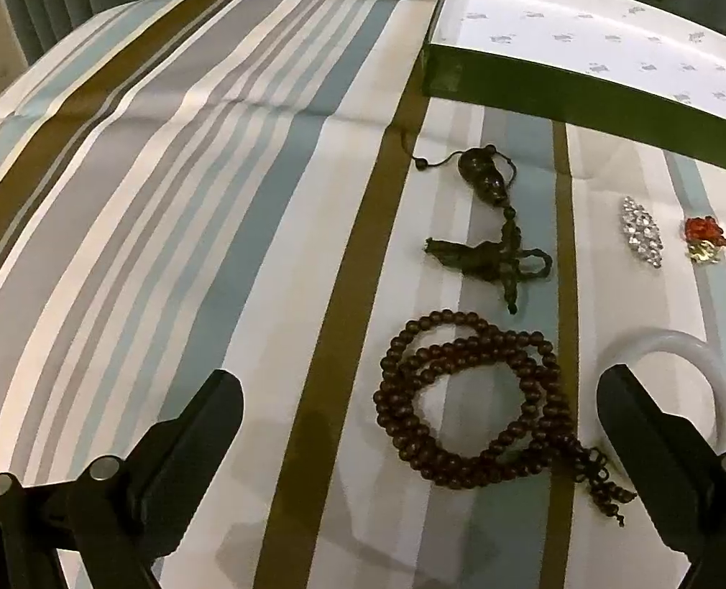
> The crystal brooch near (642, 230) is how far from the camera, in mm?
The depth is 194 mm.
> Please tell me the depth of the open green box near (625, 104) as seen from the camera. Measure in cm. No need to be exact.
The open green box near (625, 104) sits about 21 cm away.
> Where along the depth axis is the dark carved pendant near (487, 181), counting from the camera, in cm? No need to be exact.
Its depth is about 21 cm.
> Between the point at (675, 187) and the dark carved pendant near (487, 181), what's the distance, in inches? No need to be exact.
Approximately 5 in.
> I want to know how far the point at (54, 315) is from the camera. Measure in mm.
Roughly 184 mm from the viewpoint.
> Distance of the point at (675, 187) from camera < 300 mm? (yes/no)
yes
